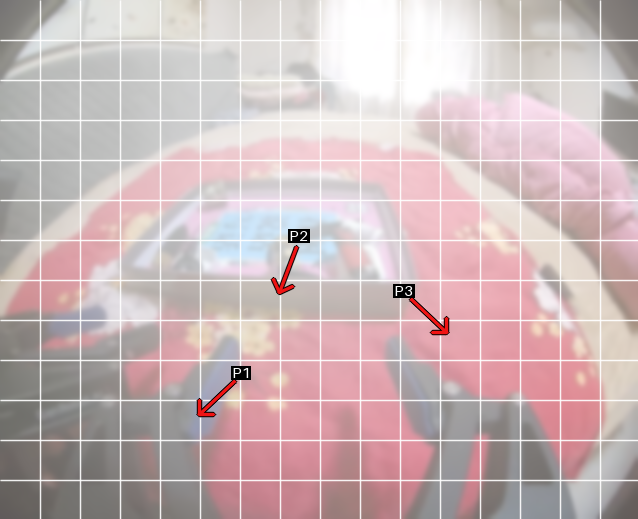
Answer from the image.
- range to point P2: 7.9 inches
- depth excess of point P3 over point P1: 4.8 inches
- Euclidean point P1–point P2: 5.5 inches
